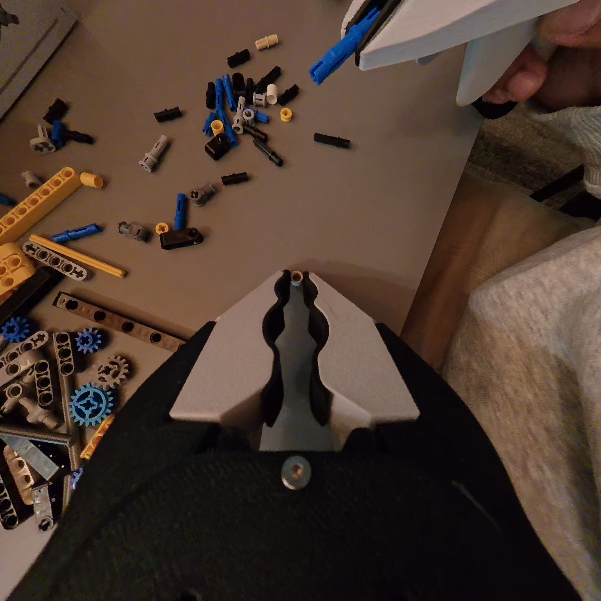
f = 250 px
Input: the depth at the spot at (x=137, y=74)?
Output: Roughly 16.8 centimeters from the viewpoint.
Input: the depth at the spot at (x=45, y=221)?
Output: Roughly 14.9 centimeters from the viewpoint.
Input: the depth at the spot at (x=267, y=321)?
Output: Roughly 9.7 centimeters from the viewpoint.
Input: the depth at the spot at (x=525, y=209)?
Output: Roughly 19.2 centimeters from the viewpoint.
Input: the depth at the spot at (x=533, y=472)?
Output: Roughly 12.1 centimeters from the viewpoint.
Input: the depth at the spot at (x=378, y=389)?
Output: Roughly 7.1 centimeters from the viewpoint.
